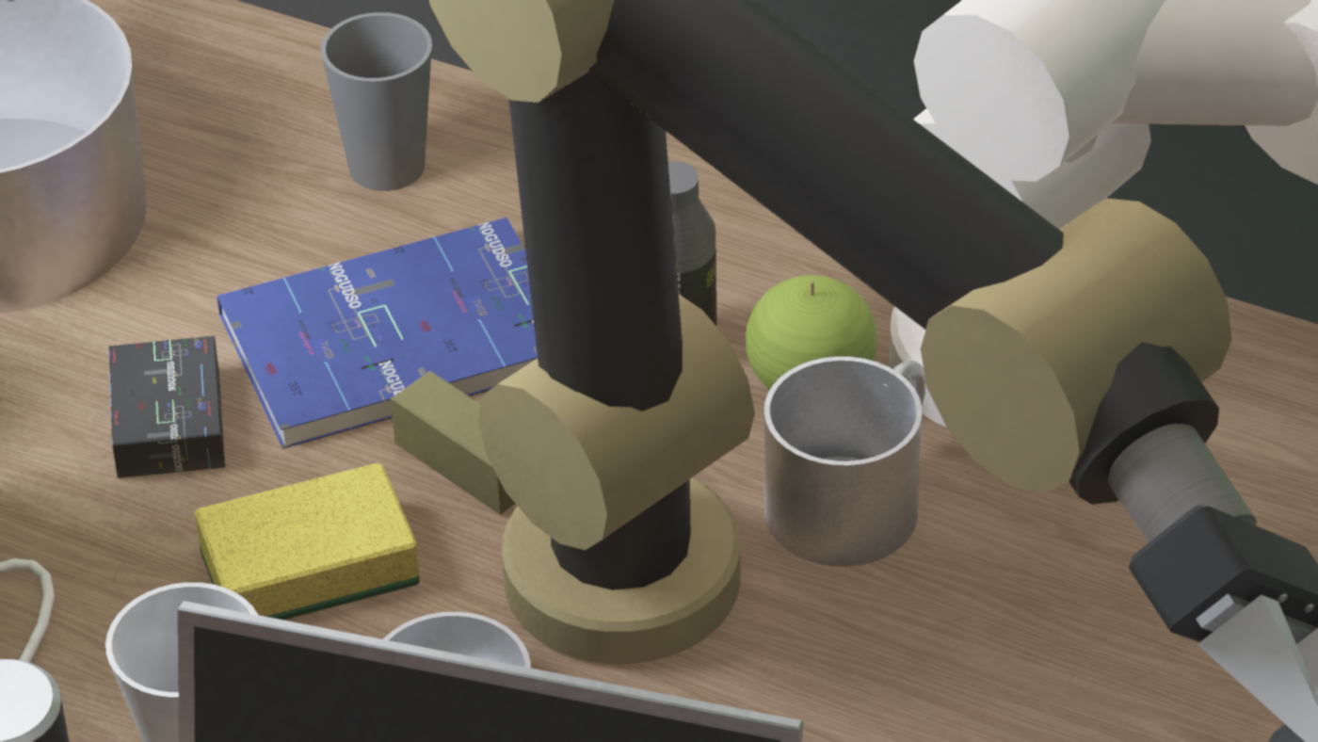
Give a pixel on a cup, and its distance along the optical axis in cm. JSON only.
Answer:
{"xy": [380, 96], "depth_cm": 245.4}

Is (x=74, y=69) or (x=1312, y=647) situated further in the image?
(x=74, y=69)

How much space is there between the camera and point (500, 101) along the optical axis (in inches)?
101.78

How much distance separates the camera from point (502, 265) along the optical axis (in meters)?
2.438

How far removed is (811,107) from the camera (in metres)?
1.910

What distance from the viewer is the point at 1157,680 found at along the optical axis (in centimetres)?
219.2

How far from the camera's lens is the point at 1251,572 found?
5.865ft

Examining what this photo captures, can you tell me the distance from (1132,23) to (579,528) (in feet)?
1.376

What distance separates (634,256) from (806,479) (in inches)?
9.23

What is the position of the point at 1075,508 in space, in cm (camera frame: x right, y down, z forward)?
(24.7, 8.1, 229.4)

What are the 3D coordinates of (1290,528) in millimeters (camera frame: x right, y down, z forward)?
(372, 93, 2278)

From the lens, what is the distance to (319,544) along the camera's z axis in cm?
223.5

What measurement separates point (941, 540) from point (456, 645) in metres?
0.297

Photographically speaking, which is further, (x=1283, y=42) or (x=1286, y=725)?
(x=1283, y=42)

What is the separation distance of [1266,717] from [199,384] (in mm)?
671

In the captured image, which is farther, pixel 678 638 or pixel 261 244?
pixel 261 244

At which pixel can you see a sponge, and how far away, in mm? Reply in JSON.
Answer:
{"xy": [311, 543], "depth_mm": 2235}

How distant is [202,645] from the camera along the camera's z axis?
197.1 cm

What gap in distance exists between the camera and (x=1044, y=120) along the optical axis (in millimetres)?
2148
